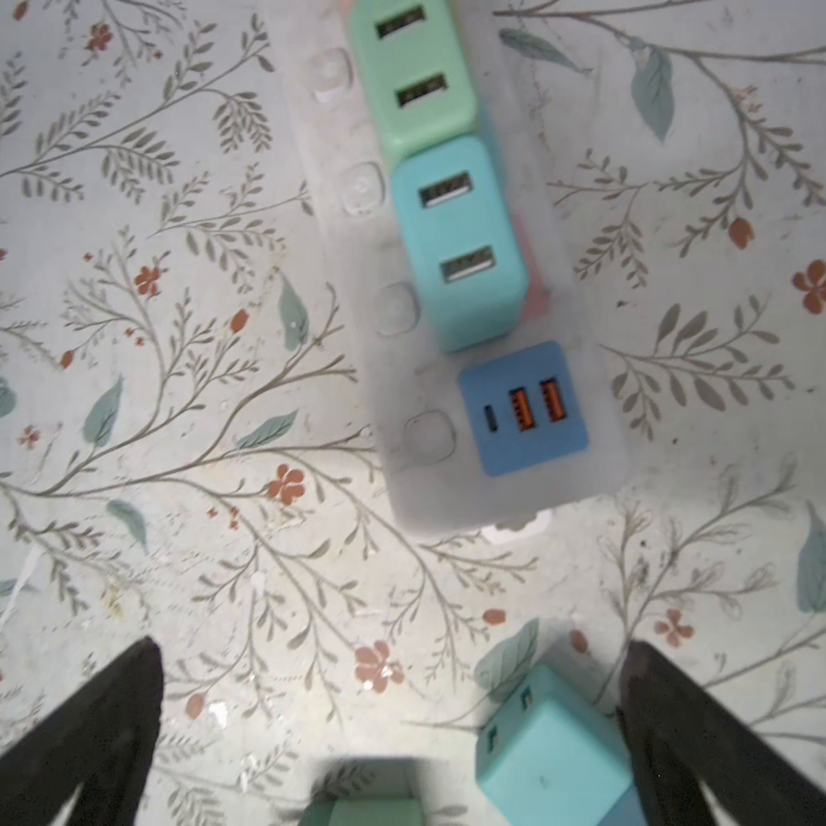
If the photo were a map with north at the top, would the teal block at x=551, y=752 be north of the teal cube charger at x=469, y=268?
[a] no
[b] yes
[a] no
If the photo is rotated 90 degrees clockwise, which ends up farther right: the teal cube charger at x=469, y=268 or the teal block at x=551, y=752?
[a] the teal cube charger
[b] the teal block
[a] the teal cube charger
